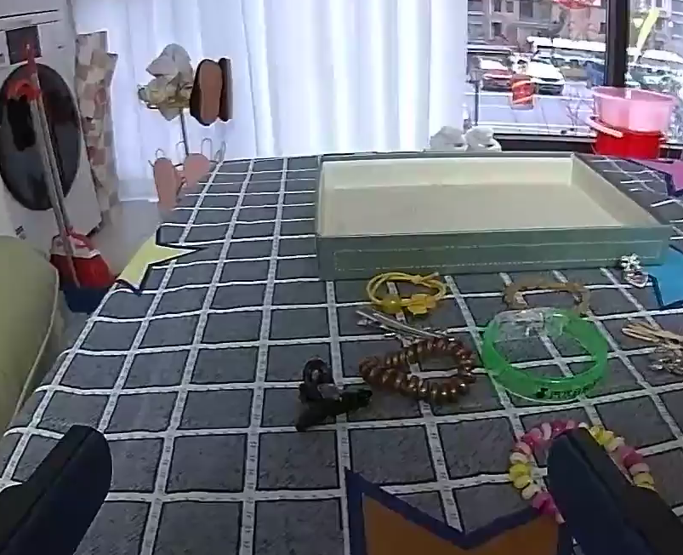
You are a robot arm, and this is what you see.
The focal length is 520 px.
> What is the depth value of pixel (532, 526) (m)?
Roughly 0.19 m.
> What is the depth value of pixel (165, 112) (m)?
Roughly 2.00 m.
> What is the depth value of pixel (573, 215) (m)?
Roughly 0.47 m.
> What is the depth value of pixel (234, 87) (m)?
Roughly 1.97 m.
